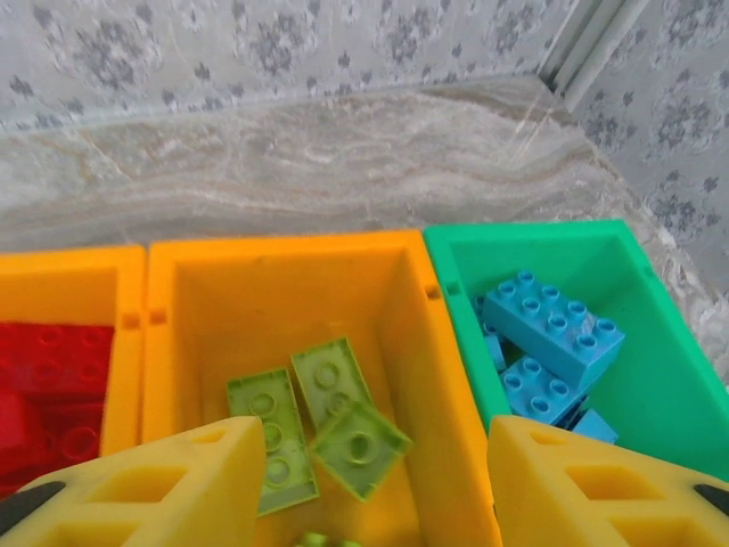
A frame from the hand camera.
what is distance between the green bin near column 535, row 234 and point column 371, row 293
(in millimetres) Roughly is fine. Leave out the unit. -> 89
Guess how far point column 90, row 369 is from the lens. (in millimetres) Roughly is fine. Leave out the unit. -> 193
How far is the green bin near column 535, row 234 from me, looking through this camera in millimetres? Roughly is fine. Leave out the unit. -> 227
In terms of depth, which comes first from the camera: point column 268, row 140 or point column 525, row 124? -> point column 268, row 140
